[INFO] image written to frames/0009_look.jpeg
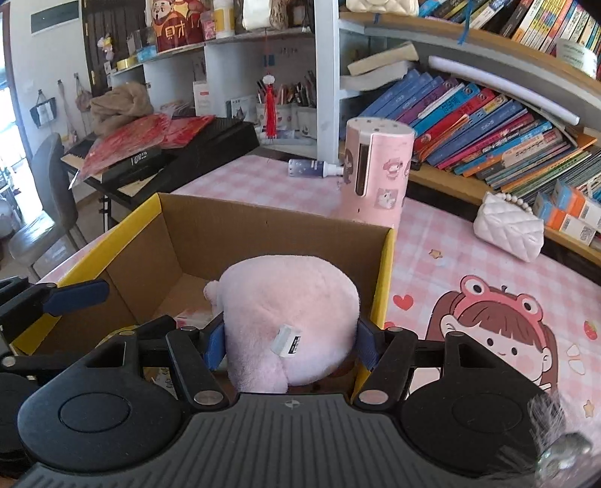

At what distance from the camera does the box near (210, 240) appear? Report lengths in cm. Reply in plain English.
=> Somewhere near 28.1cm.
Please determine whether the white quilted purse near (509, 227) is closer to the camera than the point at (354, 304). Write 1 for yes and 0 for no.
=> 0
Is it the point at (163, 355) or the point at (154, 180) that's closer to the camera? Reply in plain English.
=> Pretty sure it's the point at (163, 355).
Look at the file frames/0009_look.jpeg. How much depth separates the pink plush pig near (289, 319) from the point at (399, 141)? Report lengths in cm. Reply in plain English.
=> Just about 16.0cm.
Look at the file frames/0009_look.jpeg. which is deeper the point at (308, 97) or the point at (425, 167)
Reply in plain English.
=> The point at (308, 97), it's more distant.
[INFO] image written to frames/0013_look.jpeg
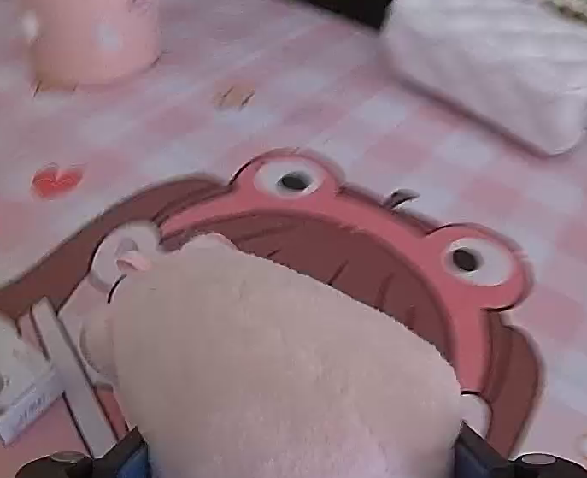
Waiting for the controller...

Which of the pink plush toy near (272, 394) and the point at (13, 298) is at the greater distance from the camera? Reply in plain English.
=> The more distant is the point at (13, 298).
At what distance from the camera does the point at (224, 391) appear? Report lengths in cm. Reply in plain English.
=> That's 11.0cm.
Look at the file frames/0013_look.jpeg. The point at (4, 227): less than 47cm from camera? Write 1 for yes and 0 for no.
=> 1
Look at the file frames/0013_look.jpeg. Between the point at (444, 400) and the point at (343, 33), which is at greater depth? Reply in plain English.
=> Farther: the point at (343, 33)
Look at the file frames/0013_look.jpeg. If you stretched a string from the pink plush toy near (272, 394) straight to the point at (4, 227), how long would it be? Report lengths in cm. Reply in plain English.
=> Around 20.3cm, point to point.
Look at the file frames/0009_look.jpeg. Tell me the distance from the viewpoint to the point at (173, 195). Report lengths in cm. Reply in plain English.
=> Maybe 26.1cm.
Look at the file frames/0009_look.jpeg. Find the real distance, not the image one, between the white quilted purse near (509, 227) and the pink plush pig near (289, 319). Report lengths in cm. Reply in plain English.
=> Somewhere around 39.0cm.
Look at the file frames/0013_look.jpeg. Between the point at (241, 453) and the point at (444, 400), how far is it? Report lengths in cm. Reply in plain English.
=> Somewhere around 3.9cm.
